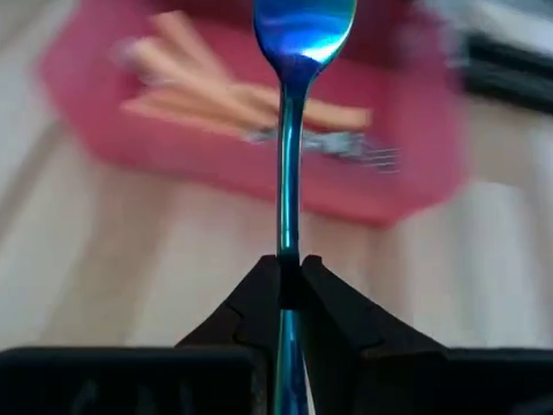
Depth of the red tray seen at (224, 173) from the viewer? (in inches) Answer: Roughly 9.6 in from the viewpoint.
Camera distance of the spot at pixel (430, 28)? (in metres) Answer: That's 0.311 m.
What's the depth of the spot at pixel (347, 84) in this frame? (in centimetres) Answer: Close to 35.0 cm.
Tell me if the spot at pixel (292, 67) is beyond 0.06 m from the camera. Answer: yes
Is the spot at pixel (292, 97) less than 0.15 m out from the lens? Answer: yes
